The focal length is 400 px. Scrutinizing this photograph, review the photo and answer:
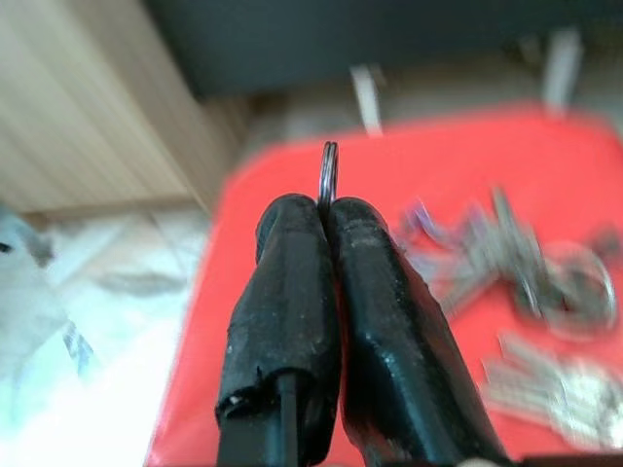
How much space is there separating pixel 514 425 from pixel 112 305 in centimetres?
87.2

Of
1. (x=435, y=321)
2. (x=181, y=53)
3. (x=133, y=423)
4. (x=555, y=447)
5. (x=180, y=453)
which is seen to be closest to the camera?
(x=435, y=321)

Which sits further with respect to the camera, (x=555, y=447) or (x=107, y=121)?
(x=107, y=121)

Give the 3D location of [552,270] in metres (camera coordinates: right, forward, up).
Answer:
(0.105, 0.170, -0.018)

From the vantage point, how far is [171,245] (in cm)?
91.1

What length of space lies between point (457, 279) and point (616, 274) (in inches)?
2.44

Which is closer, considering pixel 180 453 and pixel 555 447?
pixel 555 447

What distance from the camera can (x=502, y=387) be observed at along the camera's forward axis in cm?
15.2

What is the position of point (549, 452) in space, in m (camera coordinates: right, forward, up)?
(0.083, 0.135, -0.077)

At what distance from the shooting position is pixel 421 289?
2.50 inches

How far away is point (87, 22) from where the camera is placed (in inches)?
23.91

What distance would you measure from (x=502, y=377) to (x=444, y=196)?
9.8cm

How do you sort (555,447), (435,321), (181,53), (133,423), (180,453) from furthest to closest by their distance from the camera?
1. (181,53)
2. (133,423)
3. (180,453)
4. (555,447)
5. (435,321)

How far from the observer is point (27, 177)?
2.973 ft

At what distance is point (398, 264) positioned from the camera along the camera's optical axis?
0.214ft

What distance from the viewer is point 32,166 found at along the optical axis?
875 millimetres

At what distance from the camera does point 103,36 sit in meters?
0.639

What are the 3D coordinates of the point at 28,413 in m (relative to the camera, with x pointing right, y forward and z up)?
(-0.538, 0.753, -0.352)

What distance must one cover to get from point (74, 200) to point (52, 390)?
16.95 inches

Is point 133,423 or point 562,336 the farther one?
point 133,423

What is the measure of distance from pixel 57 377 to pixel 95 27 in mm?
656

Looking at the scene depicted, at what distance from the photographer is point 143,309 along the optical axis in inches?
32.32

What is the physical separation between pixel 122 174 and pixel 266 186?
0.702m
